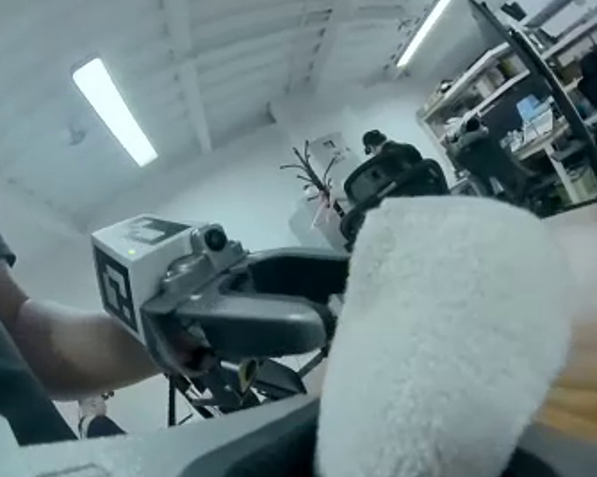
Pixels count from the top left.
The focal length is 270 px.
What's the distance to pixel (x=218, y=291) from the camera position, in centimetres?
approx. 17.6cm

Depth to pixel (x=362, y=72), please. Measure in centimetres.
approx. 336.0cm

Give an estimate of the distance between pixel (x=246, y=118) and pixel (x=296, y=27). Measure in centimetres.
approx. 124.3cm

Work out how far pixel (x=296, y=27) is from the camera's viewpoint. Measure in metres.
approx. 2.164m

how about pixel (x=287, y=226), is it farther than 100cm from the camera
yes

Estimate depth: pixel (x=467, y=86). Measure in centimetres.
approx. 280.5cm

